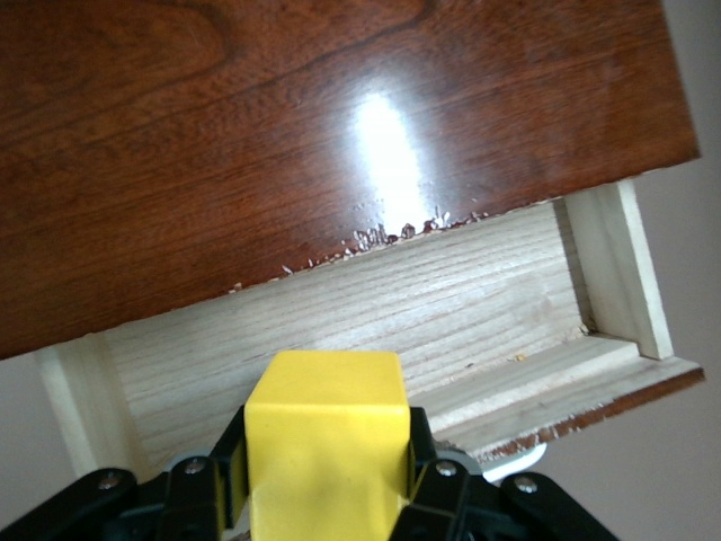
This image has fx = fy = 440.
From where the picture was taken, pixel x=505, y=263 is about 289 mm away.
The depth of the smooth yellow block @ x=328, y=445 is 129 mm.
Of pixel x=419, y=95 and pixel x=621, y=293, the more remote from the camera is pixel x=621, y=293.
